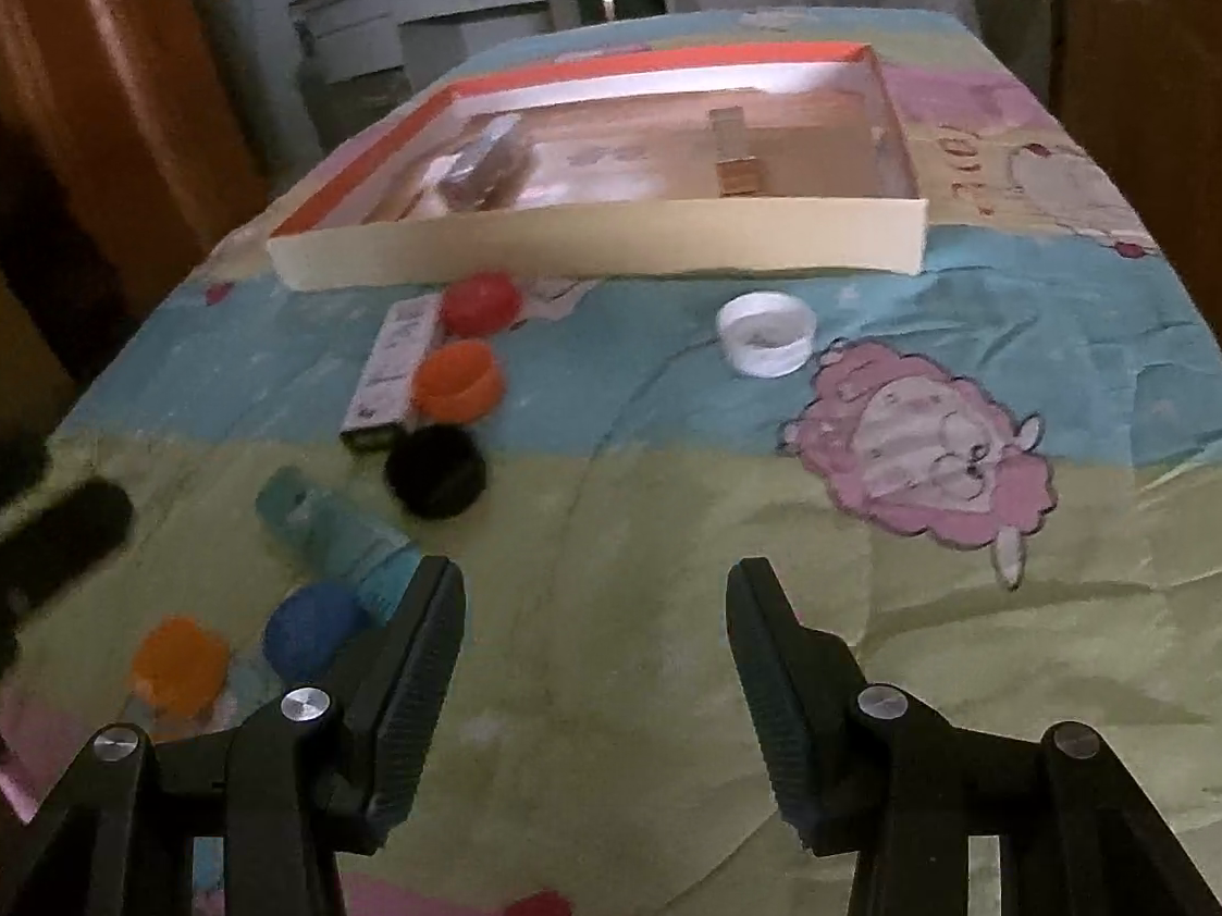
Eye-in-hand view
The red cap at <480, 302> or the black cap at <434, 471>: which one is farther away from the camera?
red cap
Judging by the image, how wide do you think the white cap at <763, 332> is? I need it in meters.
0.031
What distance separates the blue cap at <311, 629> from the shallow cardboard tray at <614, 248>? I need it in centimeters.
17.4
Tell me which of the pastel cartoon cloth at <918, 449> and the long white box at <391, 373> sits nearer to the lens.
pastel cartoon cloth
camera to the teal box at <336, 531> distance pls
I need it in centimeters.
17.9
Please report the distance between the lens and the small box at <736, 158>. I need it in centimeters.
28.3
